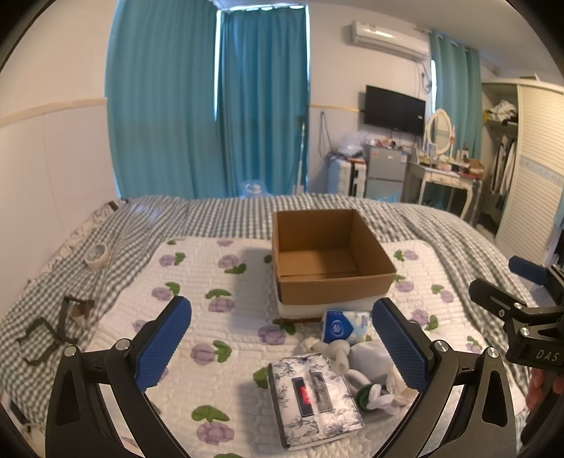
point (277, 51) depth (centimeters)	162.4
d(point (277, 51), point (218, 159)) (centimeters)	133.2
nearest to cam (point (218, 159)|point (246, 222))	point (246, 222)
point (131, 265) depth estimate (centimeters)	42.6
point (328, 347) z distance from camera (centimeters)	25.9
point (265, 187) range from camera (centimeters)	234.5
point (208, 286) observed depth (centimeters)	42.6
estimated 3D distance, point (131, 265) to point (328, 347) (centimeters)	45.5
